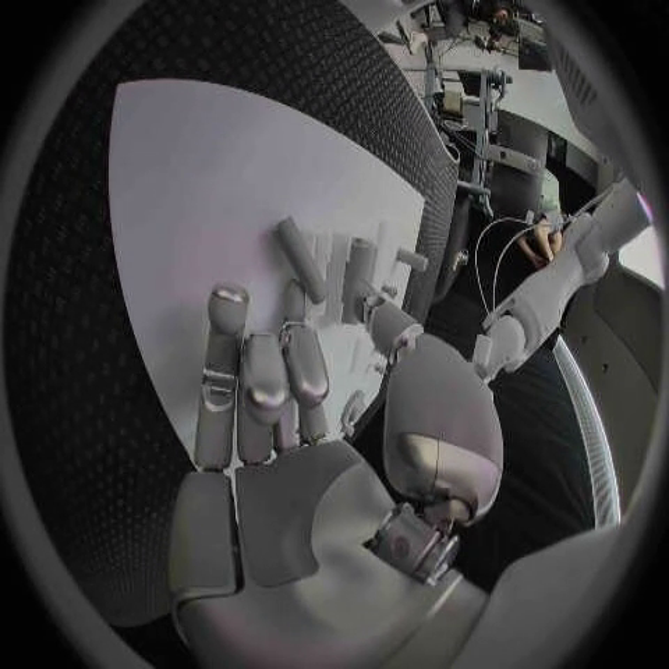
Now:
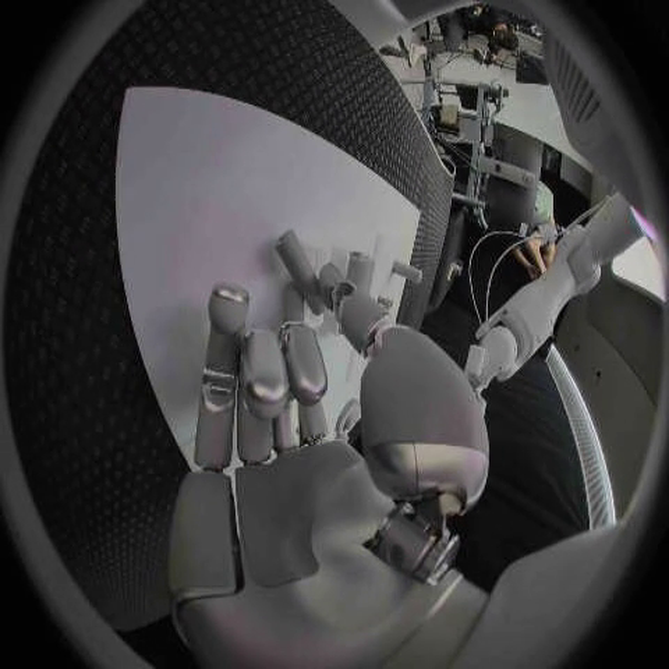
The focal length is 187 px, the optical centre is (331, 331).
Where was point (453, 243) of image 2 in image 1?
[459, 231]
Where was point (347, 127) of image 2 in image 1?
[346, 111]
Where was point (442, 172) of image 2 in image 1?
[447, 159]
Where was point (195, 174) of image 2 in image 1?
[189, 166]
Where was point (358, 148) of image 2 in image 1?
[358, 132]
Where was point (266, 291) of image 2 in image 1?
[266, 282]
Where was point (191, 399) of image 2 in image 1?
[191, 397]
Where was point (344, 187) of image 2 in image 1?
[345, 173]
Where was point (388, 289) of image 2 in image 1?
[392, 277]
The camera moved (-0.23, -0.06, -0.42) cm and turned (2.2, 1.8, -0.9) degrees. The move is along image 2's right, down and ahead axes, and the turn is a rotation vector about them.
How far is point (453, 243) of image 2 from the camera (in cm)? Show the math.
Same point in image 1: (459, 231)
Lens distortion: too large to triangulate
Depth by eye ≈ 106.2 cm
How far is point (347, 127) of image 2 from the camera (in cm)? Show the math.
Same point in image 1: (346, 111)
Lens distortion: too large to triangulate
Depth by eye ≈ 12.1 cm
